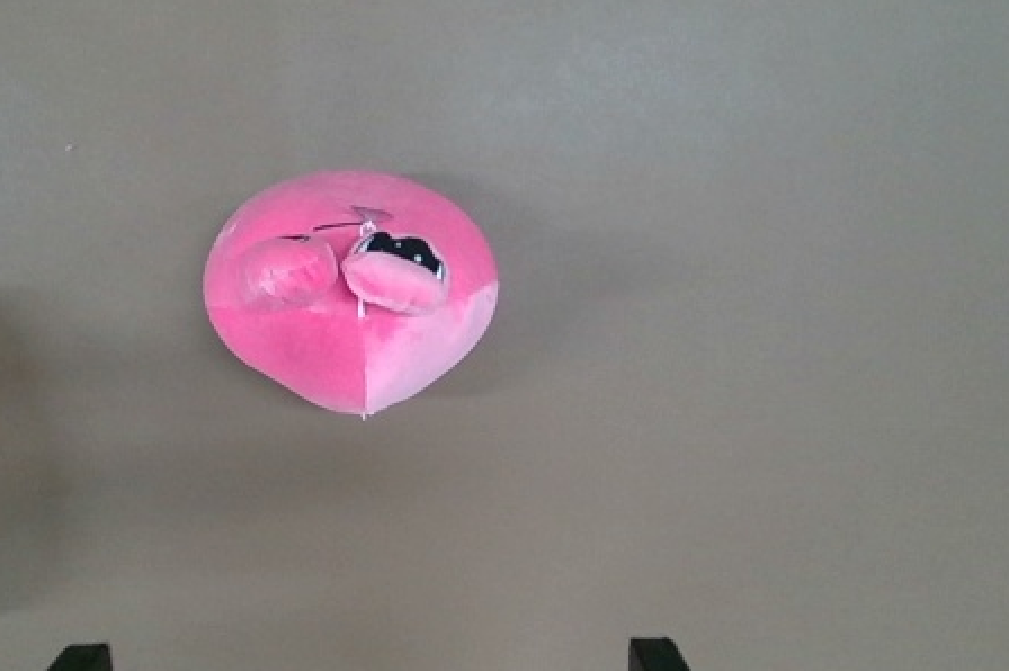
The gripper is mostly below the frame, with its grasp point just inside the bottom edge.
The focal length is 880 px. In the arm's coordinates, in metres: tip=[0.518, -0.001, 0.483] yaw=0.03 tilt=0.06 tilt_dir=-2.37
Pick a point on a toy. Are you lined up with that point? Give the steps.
Toy: pixel (347, 278)
Where the gripper would land: (434, 342)
Offset right in the image ≈ -0.045 m
Offset up in the image ≈ 0.042 m
Image right, in the arm's axes = (cos(yaw), sin(yaw)) = (cos(0.03), sin(0.03)) = (1.000, 0.030)
Image up, in the arm's axes = (-sin(yaw), cos(yaw)) = (-0.030, 1.000)
Move = offset right × image right + offset up × image up = -0.045 × (1.000, 0.030) + 0.042 × (-0.030, 1.000) = (-0.046, 0.041) m
Target = tip + move = (0.518, -0.001) + (-0.046, 0.041) = (0.472, 0.040) m
Distance to move = √((-0.046)² + 0.041²) = 0.062 m
Lined up (within 0.02 m)? 0.062 ≥ 0.02, so no
